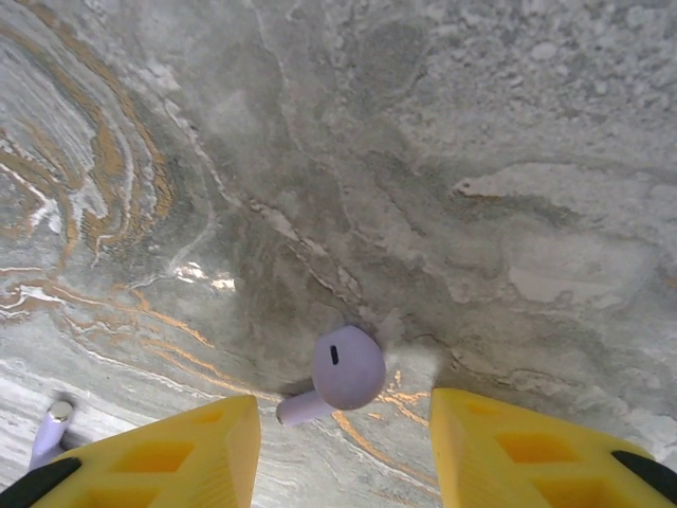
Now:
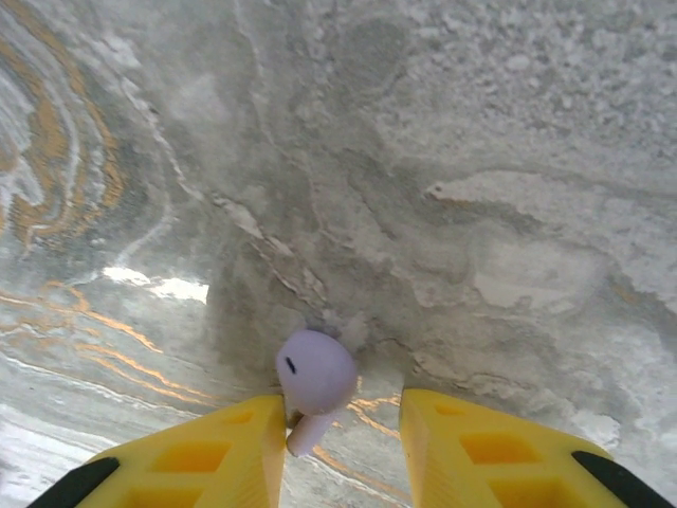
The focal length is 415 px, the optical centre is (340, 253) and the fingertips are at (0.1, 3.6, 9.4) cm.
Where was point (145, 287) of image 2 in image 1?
[196, 288]
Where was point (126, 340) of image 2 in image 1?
[183, 336]
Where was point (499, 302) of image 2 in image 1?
[538, 297]
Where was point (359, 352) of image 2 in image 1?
[396, 348]
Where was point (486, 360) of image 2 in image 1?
[526, 356]
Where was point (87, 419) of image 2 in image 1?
[154, 406]
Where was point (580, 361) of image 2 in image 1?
[631, 358]
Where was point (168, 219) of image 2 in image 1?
[212, 225]
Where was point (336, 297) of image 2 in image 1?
[371, 295]
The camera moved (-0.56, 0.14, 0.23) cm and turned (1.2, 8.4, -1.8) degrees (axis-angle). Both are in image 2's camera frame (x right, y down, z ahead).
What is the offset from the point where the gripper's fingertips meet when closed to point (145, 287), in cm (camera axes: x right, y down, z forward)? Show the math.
Same point in image 1: (196, 288)
Lens distortion: small
Without the rotation = (196, 288) rotated by (-1.2, -8.4, 1.8) degrees = (122, 294)
Parallax in x = 122 - 145 = -23 px
Pixels from centre = 122 - 340 = -218 px
Depth = (focal length × move right - pixels from centre × move ahead) / parallax = (415 × (-0.56) - (-218) × 0.23) / (-23) = (-232.4 - (-50.14)) / (-23) = -182.26 / (-23) = 7.9 cm
Right of the camera = (x - centre x) × depth / focal length = (145 - 340) × 7.9 / 415 = -3.7 cm
Down from the camera = (y - centre y) × depth / focal length = (287 - 253) × 7.9 / 415 = 0.6 cm
Offset = (right, down, depth) - fingertips = (-3.7, 0.6, 7.9) - (0.1, 3.6, 9.4) = (-3.8, -3.0, -1.5) cm
Between the fingers? no
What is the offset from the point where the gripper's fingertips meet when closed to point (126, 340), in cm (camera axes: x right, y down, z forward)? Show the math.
Same point in image 1: (183, 336)
Lens distortion: small, but there's too little parallax to triangulate reliably
Depth ≈ 8.8 cm
Right of the camera = (x - centre x) × depth / focal length = (126 - 340) × 8.8 / 415 = -4.5 cm
Down from the camera = (y - centre y) × depth / focal length = (340 - 253) × 8.8 / 415 = 1.8 cm
Offset = (right, down, depth) - fingertips = (-4.5, 1.8, 8.8) - (0.1, 3.6, 9.4) = (-4.6, -1.8, -0.6) cm
Between the fingers? maybe
